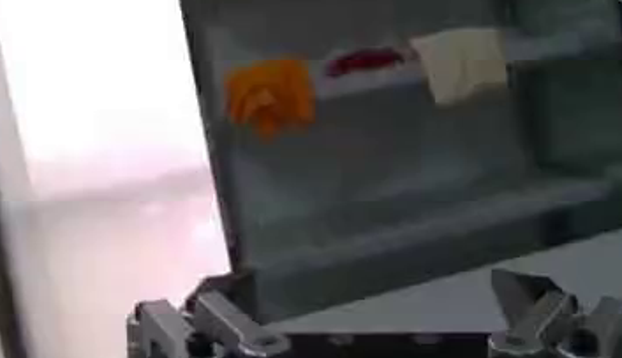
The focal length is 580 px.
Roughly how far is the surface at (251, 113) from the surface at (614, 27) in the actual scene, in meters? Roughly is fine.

0.86 m

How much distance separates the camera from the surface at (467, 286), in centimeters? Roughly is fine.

71 cm

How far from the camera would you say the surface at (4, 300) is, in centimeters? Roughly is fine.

177 cm

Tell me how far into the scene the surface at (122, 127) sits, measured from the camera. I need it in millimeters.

1767 mm

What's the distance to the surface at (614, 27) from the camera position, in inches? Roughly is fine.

51 in

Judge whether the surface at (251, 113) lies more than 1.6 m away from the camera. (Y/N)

N

